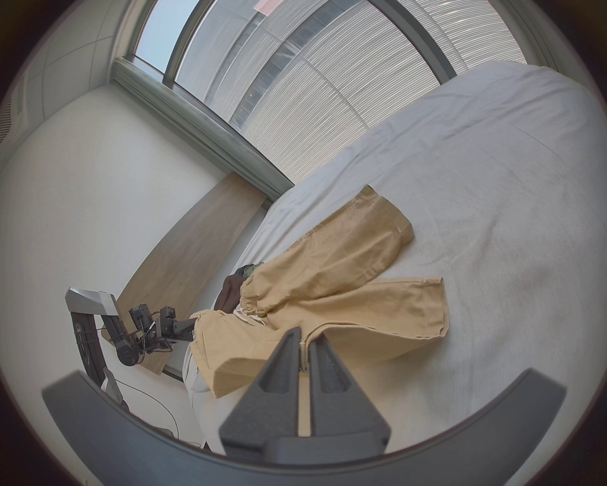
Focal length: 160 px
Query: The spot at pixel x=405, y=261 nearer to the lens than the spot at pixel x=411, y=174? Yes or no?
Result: Yes
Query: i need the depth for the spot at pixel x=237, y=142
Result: 110 cm
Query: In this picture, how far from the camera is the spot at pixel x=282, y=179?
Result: 125 cm
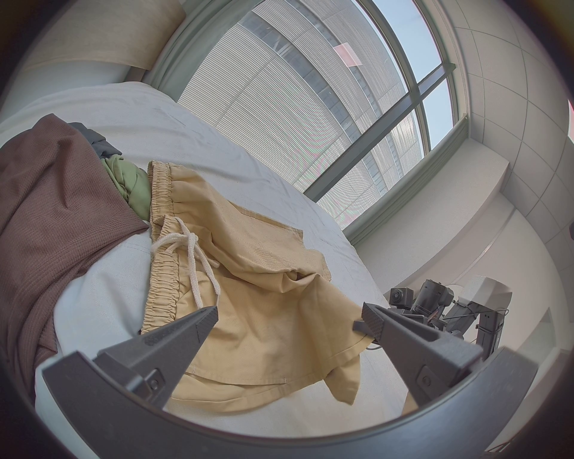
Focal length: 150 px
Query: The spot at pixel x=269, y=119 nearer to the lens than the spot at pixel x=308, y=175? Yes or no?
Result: Yes
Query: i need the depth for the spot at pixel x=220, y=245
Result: 20 cm
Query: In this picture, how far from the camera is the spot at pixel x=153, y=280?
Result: 12 cm
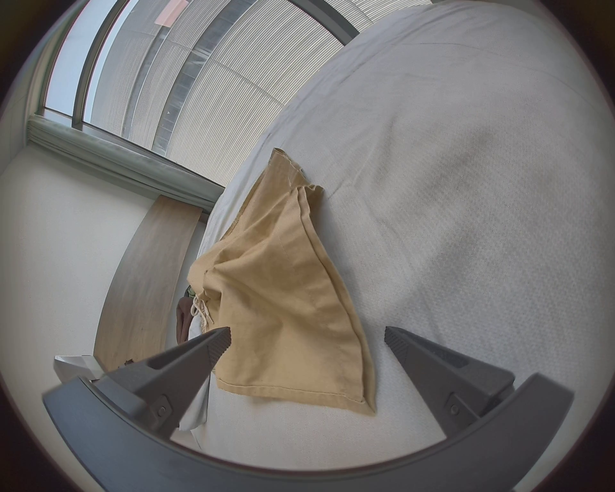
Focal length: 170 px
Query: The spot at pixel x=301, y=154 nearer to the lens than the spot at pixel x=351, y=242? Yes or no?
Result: No
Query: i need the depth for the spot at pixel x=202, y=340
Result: 7 cm
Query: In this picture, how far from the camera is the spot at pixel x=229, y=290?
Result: 16 cm
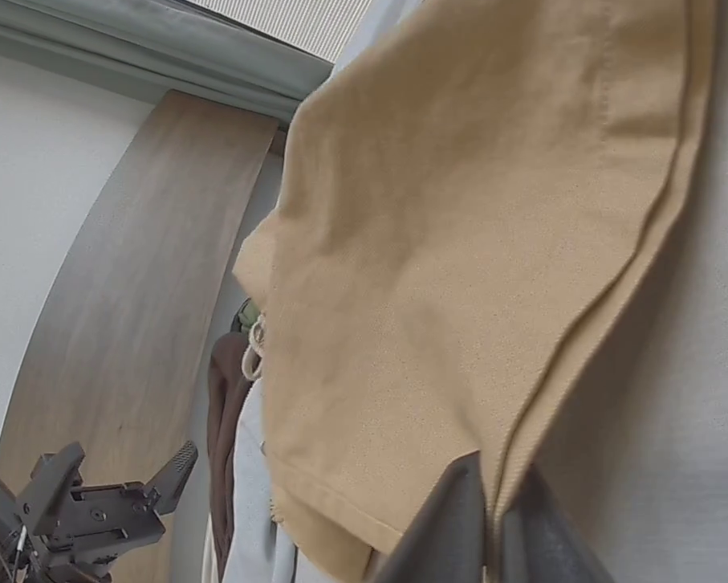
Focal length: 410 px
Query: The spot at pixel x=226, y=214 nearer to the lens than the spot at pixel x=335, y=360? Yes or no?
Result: No
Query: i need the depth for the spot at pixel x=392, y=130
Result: 13 cm
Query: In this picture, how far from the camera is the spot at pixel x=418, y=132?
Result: 12 cm
